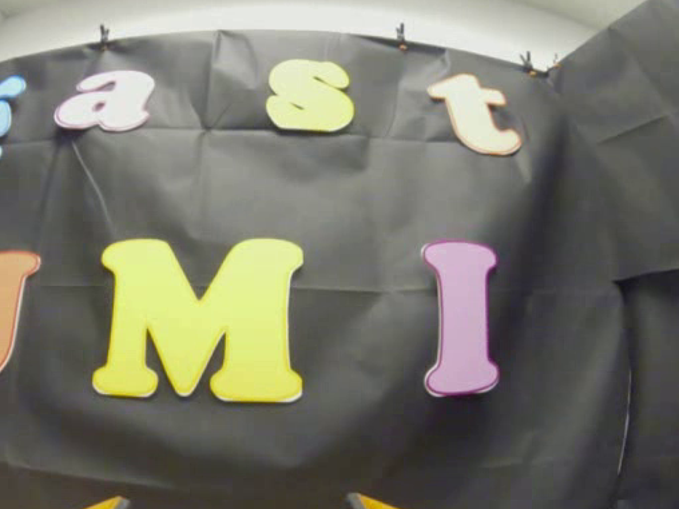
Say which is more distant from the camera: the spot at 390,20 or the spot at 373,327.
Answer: The spot at 390,20.
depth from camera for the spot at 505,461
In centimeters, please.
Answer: Around 76.2 cm.
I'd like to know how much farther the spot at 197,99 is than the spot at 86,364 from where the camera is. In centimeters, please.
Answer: Around 29.8 cm.
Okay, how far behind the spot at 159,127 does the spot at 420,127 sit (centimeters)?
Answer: Around 22.8 cm.
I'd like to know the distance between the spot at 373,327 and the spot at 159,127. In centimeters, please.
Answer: Around 65.2 cm.
